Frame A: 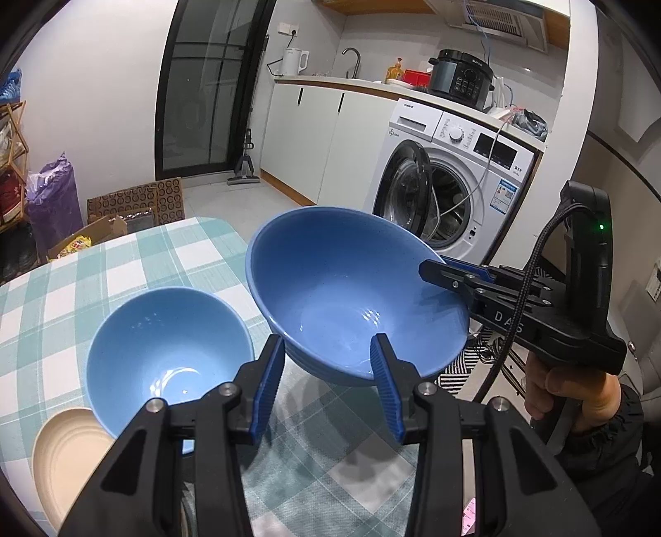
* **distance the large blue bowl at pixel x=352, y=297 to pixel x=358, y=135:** 120 cm
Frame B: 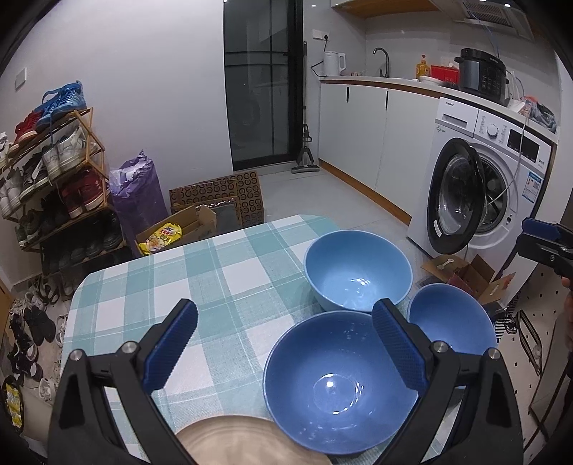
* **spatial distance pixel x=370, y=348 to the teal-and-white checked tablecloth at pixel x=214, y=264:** 33 cm
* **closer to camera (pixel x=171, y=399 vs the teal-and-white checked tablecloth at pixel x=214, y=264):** pixel x=171, y=399
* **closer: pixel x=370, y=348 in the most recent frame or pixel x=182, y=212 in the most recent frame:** pixel x=370, y=348 in the most recent frame
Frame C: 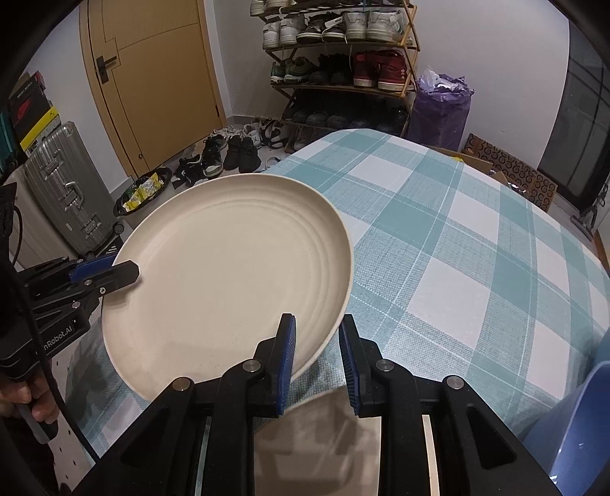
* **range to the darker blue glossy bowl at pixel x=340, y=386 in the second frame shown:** 23 cm
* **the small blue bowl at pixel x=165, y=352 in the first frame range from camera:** 23 cm
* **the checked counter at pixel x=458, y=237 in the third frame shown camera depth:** 23 cm
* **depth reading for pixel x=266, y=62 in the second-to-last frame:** 135 cm
